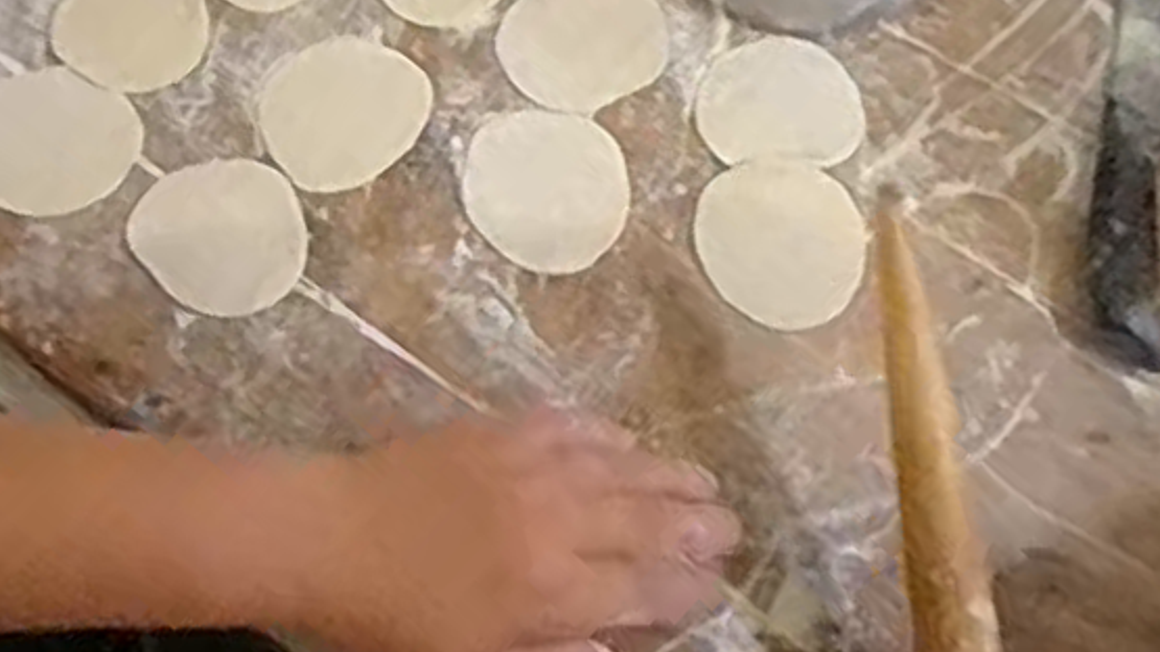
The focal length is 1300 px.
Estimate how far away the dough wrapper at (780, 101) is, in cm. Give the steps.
Endpoints: (692, 110), (865, 110)
Actual size ≈ 7.7 cm
Size in the image = 865 - 692 = 173 px
Distance = focal length · actual size / size in the image = 1300 · 7.7 / 173 = 57.9 cm
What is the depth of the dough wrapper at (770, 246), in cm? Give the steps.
Endpoints: (693, 246), (867, 246)
Actual size ≈ 7.3 cm
Size in the image = 867 - 693 = 174 px
Distance = focal length · actual size / size in the image = 1300 · 7.3 / 174 = 54.5 cm
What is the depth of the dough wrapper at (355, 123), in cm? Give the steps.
Endpoints: (255, 112), (432, 112)
Actual size ≈ 7.7 cm
Size in the image = 432 - 255 = 177 px
Distance = focal length · actual size / size in the image = 1300 · 7.7 / 177 = 56.6 cm
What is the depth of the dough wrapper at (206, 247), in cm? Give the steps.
Endpoints: (124, 238), (308, 238)
Actual size ≈ 7.7 cm
Size in the image = 308 - 124 = 184 px
Distance = focal length · actual size / size in the image = 1300 · 7.7 / 184 = 54.4 cm
